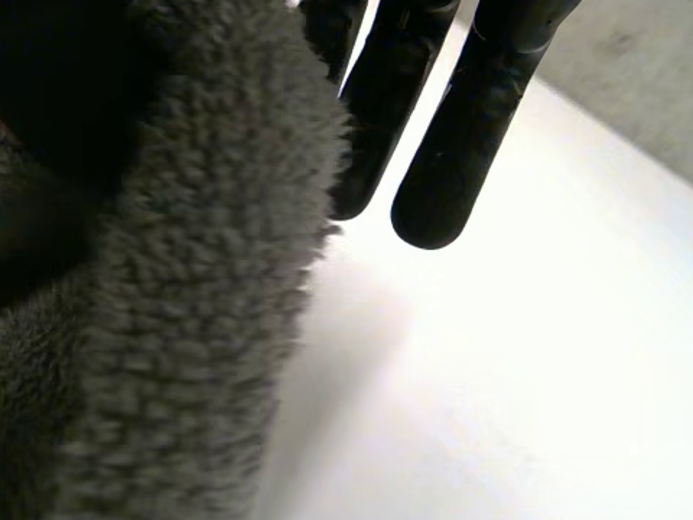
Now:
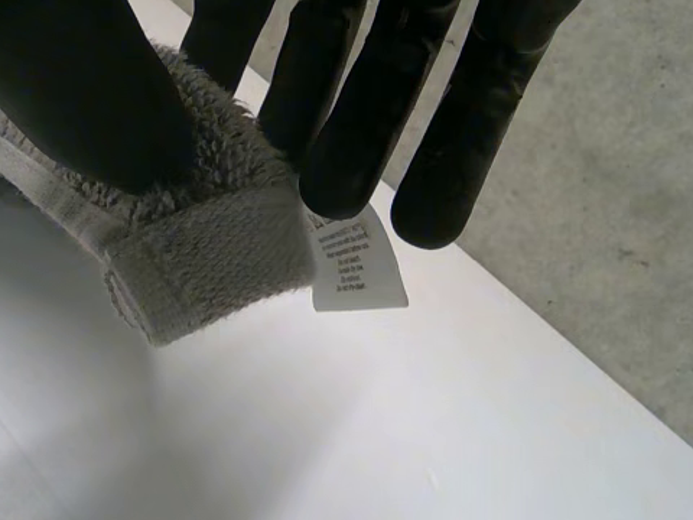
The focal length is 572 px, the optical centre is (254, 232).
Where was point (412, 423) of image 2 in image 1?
[637, 309]
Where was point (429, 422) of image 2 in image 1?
[652, 309]
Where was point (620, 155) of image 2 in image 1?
out of view
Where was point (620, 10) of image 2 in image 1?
out of view
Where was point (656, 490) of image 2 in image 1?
out of view
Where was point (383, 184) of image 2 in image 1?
[540, 83]
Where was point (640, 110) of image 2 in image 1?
out of view
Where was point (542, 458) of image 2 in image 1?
out of view
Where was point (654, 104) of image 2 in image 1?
out of view
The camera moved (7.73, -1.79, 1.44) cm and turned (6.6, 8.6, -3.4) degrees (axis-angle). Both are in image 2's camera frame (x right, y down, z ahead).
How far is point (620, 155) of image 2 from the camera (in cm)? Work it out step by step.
Same point in image 1: out of view, so can't triangulate
Depth ≈ 55.5 cm
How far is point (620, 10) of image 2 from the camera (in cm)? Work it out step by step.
Same point in image 1: out of view, so can't triangulate
Depth ≈ 53.2 cm
